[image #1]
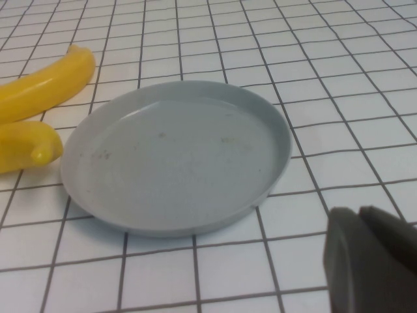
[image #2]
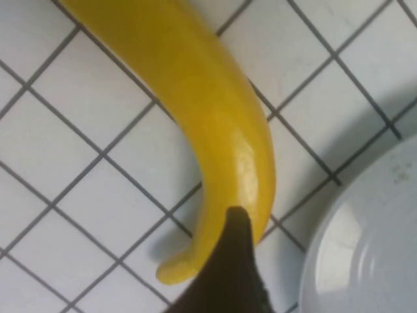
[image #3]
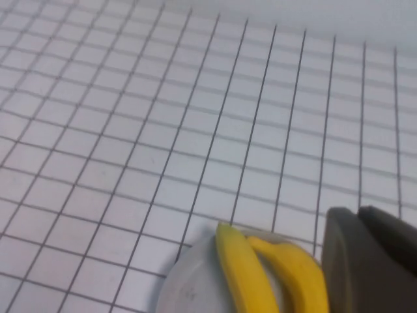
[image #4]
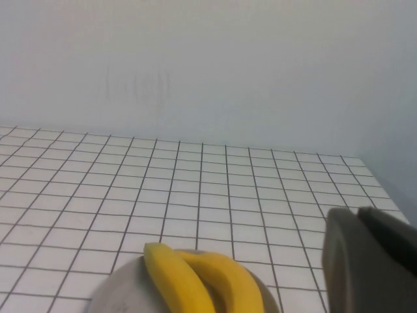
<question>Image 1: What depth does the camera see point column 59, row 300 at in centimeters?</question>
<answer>24.4</answer>
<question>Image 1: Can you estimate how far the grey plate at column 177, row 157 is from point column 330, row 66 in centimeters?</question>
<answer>21.2</answer>
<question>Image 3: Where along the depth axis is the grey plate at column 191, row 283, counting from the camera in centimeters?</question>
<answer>40.0</answer>
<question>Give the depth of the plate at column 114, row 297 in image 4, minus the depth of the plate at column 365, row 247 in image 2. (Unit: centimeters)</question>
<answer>18.2</answer>
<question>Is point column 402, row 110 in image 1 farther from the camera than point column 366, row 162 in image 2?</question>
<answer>Yes</answer>
